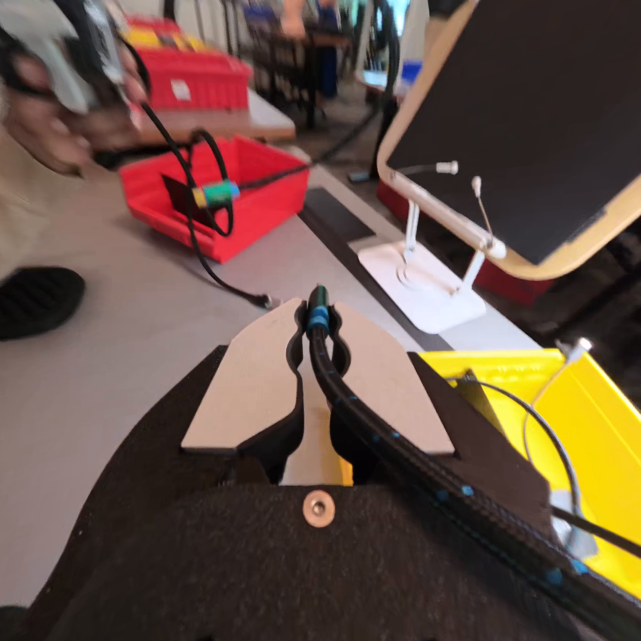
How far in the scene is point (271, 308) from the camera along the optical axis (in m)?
0.433

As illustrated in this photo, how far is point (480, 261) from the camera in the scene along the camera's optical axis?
41.1 centimetres

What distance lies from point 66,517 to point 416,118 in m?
0.636

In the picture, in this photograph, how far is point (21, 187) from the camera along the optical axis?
0.270m

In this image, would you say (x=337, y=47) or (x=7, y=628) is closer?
(x=7, y=628)

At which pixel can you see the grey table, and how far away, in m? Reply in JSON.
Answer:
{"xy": [121, 347], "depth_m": 0.356}

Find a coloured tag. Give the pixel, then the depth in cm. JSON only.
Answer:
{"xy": [215, 194], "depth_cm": 28.2}

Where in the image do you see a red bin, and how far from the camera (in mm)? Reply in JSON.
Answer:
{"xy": [263, 194], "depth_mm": 467}

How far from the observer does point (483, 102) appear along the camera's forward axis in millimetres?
341

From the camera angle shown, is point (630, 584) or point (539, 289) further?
point (539, 289)

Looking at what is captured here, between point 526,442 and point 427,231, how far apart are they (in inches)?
78.56

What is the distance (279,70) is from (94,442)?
14.173 ft

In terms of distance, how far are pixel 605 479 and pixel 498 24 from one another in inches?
21.18

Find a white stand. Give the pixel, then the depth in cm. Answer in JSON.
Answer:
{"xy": [426, 284], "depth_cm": 50.5}

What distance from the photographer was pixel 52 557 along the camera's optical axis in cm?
22.6

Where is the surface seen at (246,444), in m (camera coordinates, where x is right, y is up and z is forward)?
(-0.017, -0.029, 0.064)

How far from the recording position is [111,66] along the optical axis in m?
0.178

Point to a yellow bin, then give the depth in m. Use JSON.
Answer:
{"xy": [572, 433], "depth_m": 0.319}

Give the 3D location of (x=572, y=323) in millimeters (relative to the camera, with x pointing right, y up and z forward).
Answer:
(1023, -12, 1092)

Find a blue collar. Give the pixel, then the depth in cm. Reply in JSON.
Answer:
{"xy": [317, 317], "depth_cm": 11.5}

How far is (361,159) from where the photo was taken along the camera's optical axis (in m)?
2.861

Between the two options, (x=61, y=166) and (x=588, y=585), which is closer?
(x=588, y=585)

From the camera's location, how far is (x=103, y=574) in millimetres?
41
